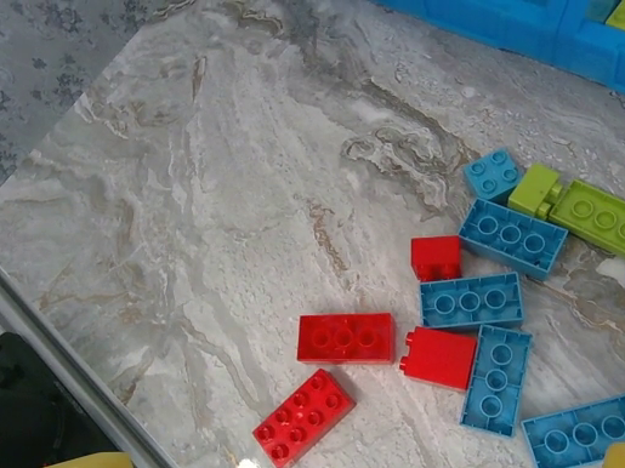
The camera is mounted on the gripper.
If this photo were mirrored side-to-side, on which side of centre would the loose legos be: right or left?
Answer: Left
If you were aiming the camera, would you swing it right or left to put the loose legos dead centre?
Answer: Right
